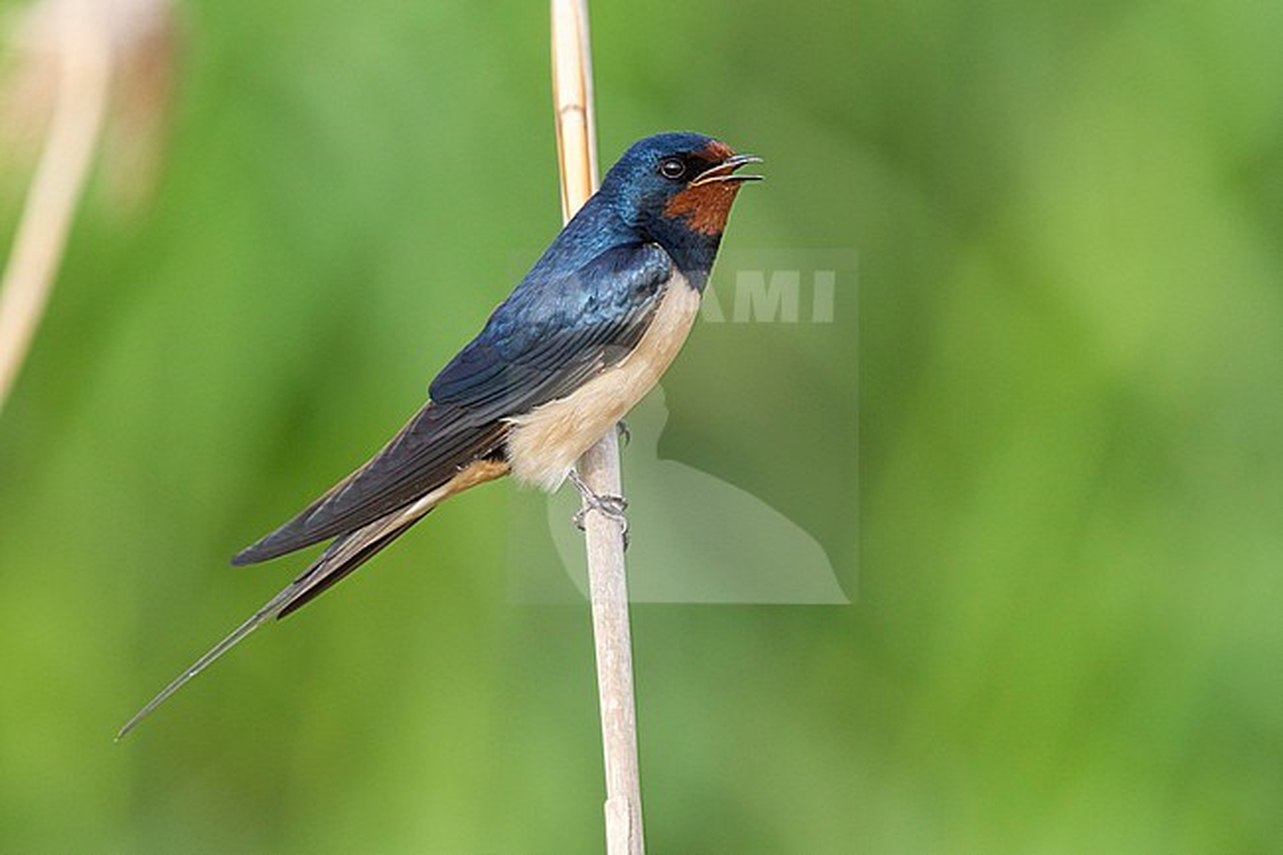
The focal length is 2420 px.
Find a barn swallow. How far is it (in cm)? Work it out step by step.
Position in the image: (531, 370)
Edge pixels: (117, 737), (751, 156)
Apparent size = √((751 − 117)² + (737 − 156)²) = 860 px
Actual size ≈ 17.5 cm
Distance from the camera = focal length × actual size ÷ apparent size = 2420 × 17.5 ÷ 860 = 49.2 cm
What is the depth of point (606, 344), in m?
0.503
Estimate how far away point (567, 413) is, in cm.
49.9
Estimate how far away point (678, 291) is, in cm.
49.8
